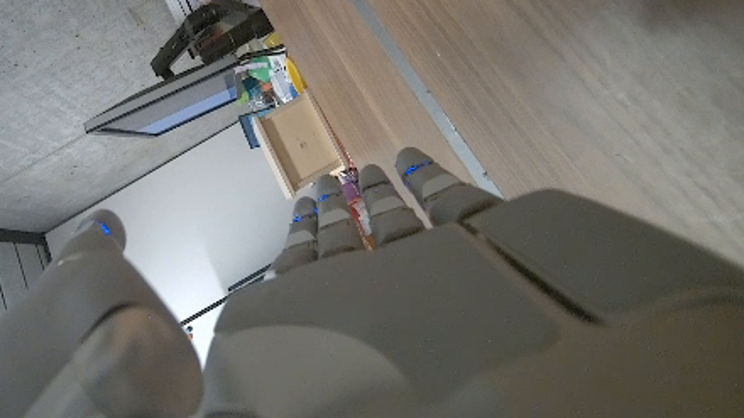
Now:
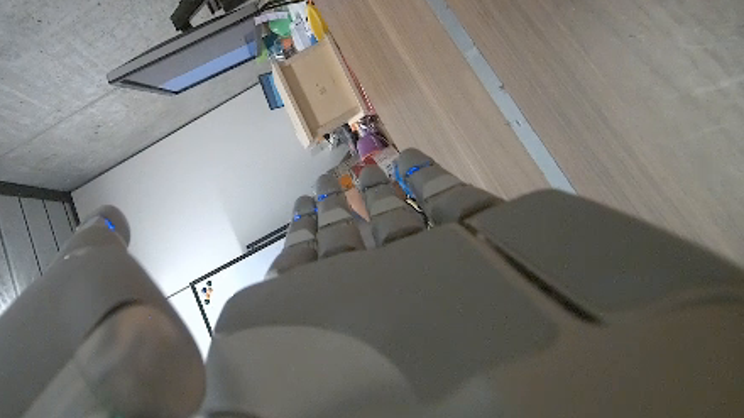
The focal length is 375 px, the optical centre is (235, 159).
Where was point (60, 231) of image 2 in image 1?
[31, 270]
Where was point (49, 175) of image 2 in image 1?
[22, 216]
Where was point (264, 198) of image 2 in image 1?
[245, 237]
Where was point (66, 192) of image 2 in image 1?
[40, 233]
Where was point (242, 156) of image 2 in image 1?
[223, 194]
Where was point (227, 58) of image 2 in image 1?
[208, 101]
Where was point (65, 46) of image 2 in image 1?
[41, 89]
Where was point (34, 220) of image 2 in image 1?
[4, 264]
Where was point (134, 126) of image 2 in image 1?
[112, 165]
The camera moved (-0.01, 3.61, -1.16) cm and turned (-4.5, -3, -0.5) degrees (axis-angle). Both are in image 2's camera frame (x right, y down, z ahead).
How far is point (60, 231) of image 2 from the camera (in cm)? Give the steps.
Match in image 1: (31, 270)
Lens distortion: small, but non-square pixels can throw off triangulation
Estimated depth: about 234.6 cm
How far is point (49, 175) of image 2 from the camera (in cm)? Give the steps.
Match in image 1: (22, 216)
Lens distortion: small
Corrected for the turn = (22, 216) rotated by (4.5, 3, 0.5) degrees = (49, 183)
Shift in y = 183 - 175 = 8 px, too small to triangulate
Estimated depth: about 228.7 cm
